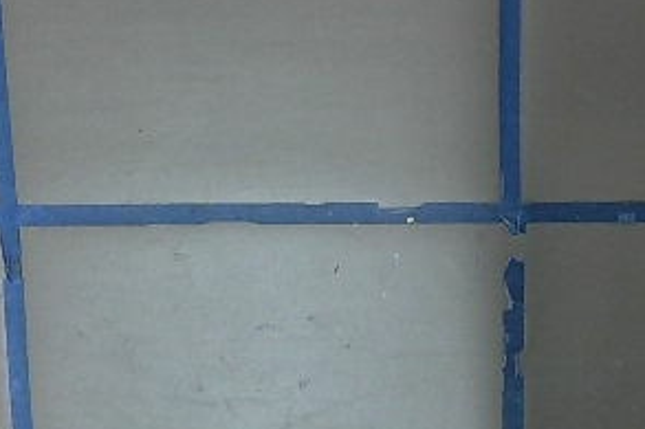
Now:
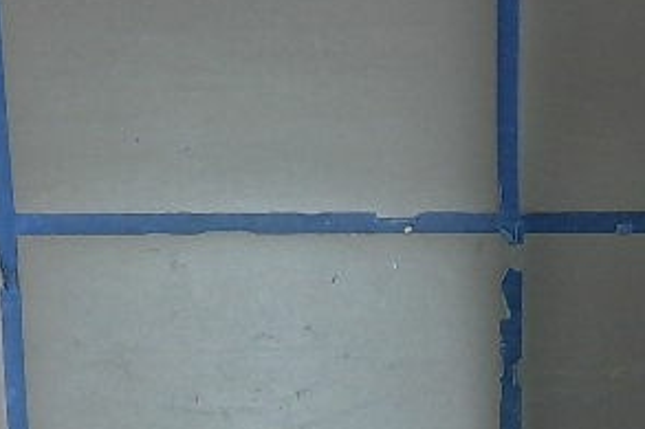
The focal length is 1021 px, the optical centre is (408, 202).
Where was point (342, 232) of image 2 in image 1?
[344, 222]
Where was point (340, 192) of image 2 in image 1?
[342, 182]
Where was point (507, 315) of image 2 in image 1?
[509, 305]
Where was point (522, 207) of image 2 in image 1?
[524, 197]
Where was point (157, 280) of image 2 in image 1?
[159, 271]
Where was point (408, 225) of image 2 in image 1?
[410, 215]
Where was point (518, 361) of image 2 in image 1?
[520, 351]
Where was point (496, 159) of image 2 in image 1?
[498, 149]
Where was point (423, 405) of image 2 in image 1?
[426, 395]
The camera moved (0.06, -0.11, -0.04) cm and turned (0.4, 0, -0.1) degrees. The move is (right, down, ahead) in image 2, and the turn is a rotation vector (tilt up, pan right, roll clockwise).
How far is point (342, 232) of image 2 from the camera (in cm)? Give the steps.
Same point in image 1: (344, 222)
Lens distortion: small
Without the rotation = (344, 222) rotated by (-0.4, 0, 0.1) degrees = (344, 229)
Parallax in y = 229 − 232 = -3 px, too small to triangulate
Estimated depth ≈ 48.3 cm
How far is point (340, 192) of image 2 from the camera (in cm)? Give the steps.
Same point in image 1: (342, 182)
Lens distortion: small
Without the rotation = (342, 182) rotated by (-0.4, 0, 0.1) degrees = (342, 189)
Parallax in y = 189 − 192 = -3 px, too small to triangulate
Estimated depth ≈ 48.1 cm
